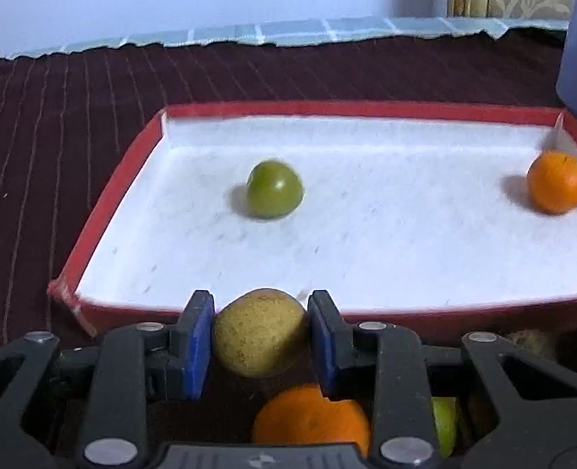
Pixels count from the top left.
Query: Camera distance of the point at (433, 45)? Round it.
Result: 55 cm
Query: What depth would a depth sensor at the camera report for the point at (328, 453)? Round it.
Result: 6 cm
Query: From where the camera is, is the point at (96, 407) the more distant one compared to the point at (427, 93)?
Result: No
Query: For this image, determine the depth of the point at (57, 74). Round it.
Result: 51 cm
